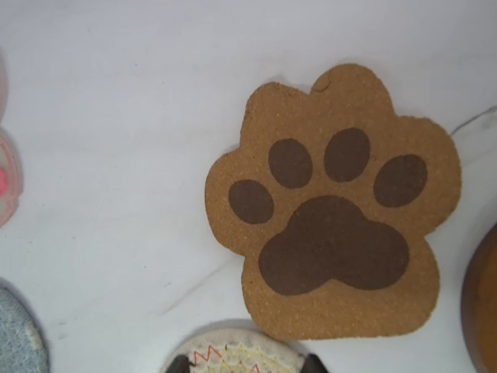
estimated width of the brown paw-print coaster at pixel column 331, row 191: 11.6 cm
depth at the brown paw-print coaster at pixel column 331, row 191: 13.6 cm
